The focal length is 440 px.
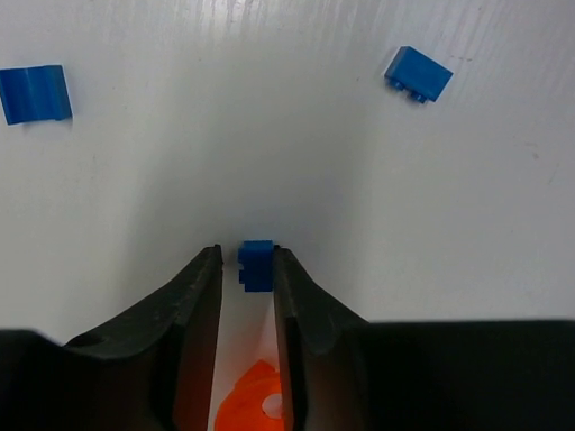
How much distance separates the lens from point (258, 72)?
0.131m

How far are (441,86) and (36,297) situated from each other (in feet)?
0.498

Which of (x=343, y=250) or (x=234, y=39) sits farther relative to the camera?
(x=343, y=250)

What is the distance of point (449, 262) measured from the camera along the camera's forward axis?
15.7cm

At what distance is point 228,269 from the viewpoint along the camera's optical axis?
0.153m

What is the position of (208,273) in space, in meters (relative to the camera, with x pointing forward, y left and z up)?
(0.122, 0.022, -0.016)

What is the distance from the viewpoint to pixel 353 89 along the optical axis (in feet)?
0.442

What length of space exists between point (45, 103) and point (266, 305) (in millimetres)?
98

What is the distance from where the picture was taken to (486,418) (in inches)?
1.22

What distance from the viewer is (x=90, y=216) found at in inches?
5.63

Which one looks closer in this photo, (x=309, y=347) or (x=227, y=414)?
(x=309, y=347)

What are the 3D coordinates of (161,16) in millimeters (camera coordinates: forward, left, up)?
(124, 37, 58)

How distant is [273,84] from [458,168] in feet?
0.218

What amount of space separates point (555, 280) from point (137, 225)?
149mm

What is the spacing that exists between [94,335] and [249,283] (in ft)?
0.248

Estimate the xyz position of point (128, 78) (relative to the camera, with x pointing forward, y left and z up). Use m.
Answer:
(0.129, 0.048, 0.041)

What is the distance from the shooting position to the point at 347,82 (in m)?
0.134

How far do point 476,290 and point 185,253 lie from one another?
0.105 meters

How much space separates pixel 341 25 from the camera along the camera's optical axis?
0.420ft

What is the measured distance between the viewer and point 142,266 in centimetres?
15.0

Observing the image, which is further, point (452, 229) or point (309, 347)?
point (452, 229)

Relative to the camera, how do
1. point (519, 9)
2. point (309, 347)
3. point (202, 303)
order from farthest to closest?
point (519, 9), point (202, 303), point (309, 347)

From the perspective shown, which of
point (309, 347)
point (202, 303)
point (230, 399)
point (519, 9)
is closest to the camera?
point (309, 347)
